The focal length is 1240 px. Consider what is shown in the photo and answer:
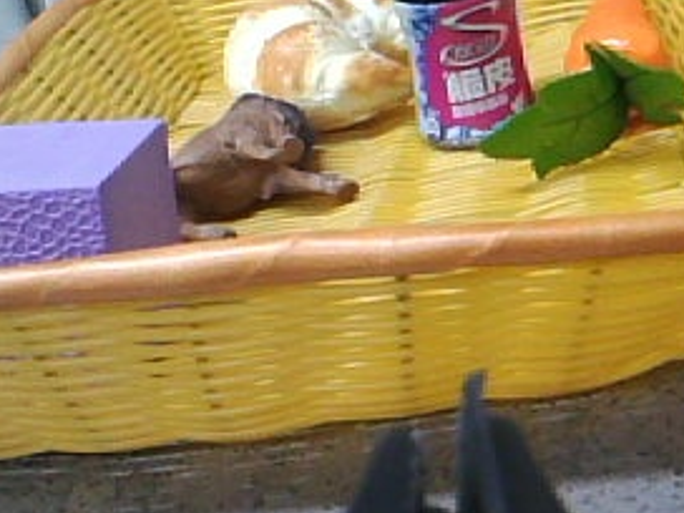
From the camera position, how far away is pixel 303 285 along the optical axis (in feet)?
0.852

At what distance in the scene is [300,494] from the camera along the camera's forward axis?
0.994 feet

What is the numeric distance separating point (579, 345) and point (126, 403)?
10.5cm

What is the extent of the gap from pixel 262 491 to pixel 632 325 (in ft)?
0.326

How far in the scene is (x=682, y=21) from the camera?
1.630 ft

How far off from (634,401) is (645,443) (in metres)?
0.018

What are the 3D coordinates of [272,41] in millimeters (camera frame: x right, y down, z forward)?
(-28, -87, 500)

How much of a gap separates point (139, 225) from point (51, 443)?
0.061 m

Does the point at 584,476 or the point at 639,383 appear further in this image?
the point at 639,383

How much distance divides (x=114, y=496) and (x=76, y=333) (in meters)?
0.061

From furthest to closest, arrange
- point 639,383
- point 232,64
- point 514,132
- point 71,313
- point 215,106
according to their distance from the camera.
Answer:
point 215,106 > point 232,64 > point 514,132 > point 639,383 > point 71,313

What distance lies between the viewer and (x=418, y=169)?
46.8 centimetres

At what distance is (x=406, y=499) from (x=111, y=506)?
0.754 ft

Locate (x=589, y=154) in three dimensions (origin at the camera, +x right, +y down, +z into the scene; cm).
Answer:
(8.9, -3.7, 43.9)

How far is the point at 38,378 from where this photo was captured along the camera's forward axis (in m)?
0.288

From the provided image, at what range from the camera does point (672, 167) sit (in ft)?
1.391

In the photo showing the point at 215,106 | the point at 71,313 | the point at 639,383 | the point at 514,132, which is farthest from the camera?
the point at 215,106

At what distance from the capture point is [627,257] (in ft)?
0.828

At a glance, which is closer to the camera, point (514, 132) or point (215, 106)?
point (514, 132)

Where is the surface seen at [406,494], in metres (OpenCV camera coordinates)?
(0.005, 0.019, 0.098)

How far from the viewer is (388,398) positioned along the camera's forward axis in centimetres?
29.4

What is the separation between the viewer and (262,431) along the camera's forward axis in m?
0.302

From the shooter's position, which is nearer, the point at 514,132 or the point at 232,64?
the point at 514,132
